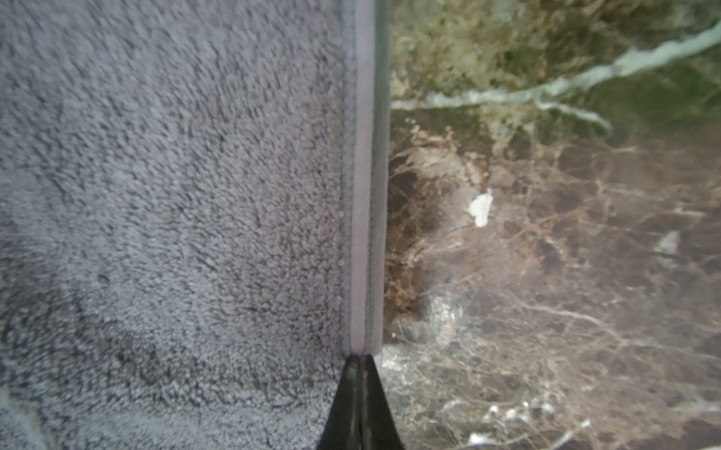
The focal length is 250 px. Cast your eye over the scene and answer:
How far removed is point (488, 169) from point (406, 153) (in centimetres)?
2.9

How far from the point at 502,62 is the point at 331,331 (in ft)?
0.345

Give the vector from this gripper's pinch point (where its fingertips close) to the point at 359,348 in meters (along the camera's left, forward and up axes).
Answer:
(-0.001, 0.008, 0.004)

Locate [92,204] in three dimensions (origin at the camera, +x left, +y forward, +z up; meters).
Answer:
(0.081, 0.077, 0.006)

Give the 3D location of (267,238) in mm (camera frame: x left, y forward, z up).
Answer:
(32, 88, -5)

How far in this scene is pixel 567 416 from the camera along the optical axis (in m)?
0.110

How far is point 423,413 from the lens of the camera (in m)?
0.113

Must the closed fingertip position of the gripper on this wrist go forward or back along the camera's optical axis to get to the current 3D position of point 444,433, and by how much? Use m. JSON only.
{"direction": "forward", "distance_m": 0.021}

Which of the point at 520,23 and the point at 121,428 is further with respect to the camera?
the point at 121,428

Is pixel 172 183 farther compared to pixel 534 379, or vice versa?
pixel 534 379

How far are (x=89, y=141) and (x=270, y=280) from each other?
0.065 meters

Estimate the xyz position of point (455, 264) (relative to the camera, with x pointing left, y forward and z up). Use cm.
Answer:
(-3.7, 9.5, -1.4)

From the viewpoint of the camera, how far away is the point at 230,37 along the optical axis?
0.071 m

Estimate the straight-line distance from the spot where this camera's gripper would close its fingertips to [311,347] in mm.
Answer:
19

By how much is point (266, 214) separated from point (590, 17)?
114 millimetres

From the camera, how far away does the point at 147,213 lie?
0.079 metres

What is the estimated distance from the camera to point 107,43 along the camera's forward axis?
2.71 inches

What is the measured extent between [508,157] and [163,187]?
4.37 inches

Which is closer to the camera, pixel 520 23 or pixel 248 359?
pixel 520 23

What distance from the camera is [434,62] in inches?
3.13

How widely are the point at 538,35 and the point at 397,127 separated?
0.049 m

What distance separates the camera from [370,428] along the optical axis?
6.1cm

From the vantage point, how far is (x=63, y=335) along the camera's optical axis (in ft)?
0.281

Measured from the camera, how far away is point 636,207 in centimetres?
8.8

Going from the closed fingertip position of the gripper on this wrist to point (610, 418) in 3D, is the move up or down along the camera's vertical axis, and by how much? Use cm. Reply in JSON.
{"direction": "down", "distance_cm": 2.9}
